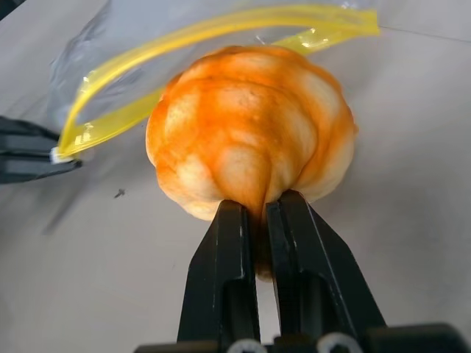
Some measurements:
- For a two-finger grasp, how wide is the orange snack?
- Approx. 67 mm.
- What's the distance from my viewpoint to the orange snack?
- Approx. 77 mm.
